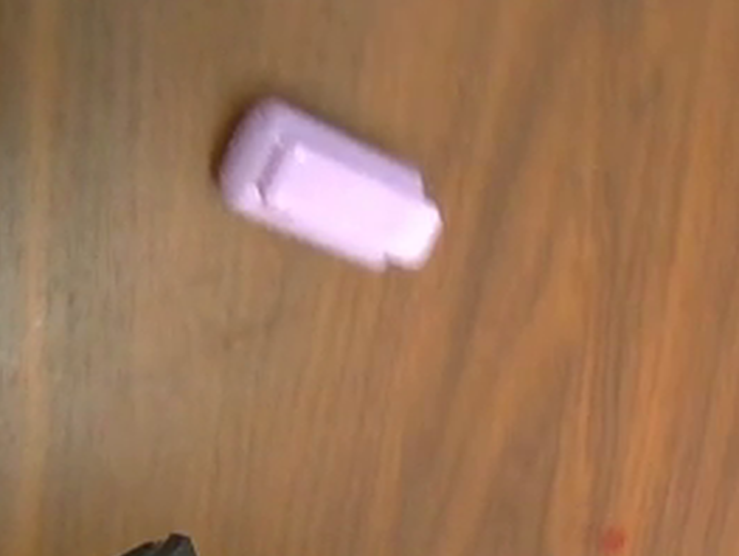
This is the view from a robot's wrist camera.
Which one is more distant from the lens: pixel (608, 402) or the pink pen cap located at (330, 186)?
Pixel (608, 402).
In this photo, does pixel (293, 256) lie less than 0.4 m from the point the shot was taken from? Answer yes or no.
Yes.
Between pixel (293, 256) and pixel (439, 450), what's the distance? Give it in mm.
73 mm.
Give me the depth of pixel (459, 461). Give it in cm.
29.5 cm.
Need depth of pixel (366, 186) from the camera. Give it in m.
0.239 m.
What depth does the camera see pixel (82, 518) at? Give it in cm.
25.1 cm.
